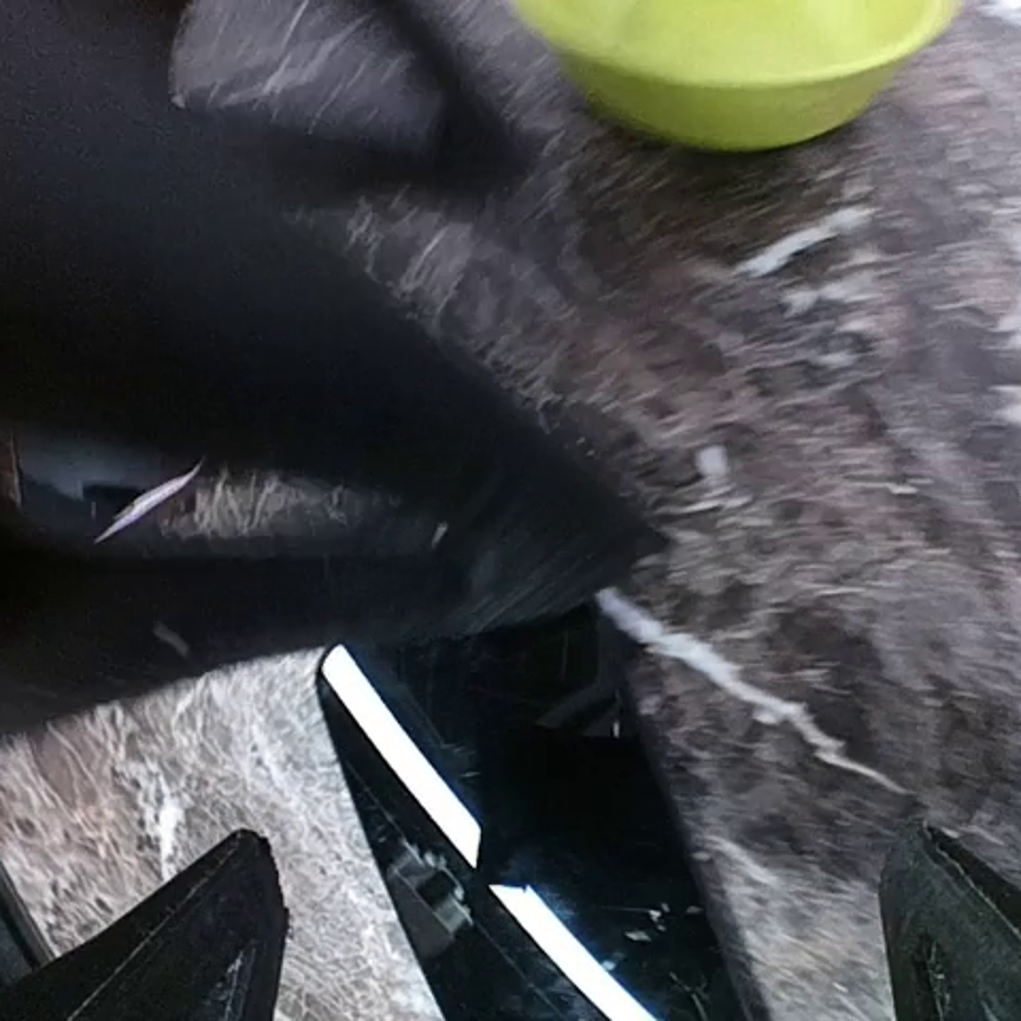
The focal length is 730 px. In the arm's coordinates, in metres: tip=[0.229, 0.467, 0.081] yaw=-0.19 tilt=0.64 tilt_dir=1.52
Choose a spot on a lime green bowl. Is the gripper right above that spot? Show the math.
Lime green bowl: pixel (732, 75)
Going straight down, the gripper lands at: (615, 795)
Offset right in the picture ~ 0.028 m
Offset up in the picture ~ 0.144 m
Picture right, in the arm's axes = (cos(yaw), sin(yaw)) = (cos(-0.19), sin(-0.19)) = (0.982, -0.189)
Picture up, in the arm's axes = (-sin(yaw), cos(yaw)) = (0.189, 0.982)
Move = offset right * picture right + offset up * picture up = 0.028 * (0.982, -0.189) + 0.144 * (0.189, 0.982) = (0.055, 0.136) m
New position = tip + move = (0.229, 0.467) + (0.055, 0.136) = (0.284, 0.603) m
Length of the move = sqrt(0.055**2 + 0.136**2) = 0.147 m
Lined up (within 0.02 m)? 0.147 >= 0.02, so no
